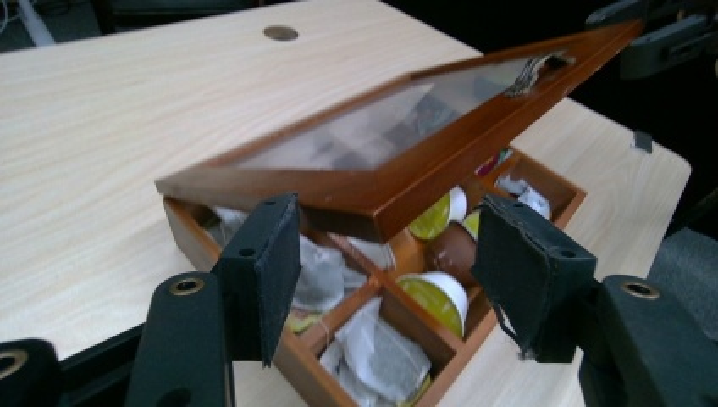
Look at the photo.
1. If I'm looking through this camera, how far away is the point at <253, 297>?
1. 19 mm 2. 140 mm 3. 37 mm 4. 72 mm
4
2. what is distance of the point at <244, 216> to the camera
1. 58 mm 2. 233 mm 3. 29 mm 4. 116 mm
2
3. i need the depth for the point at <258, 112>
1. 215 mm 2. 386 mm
2
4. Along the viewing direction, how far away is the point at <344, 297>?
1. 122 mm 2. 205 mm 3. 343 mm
2
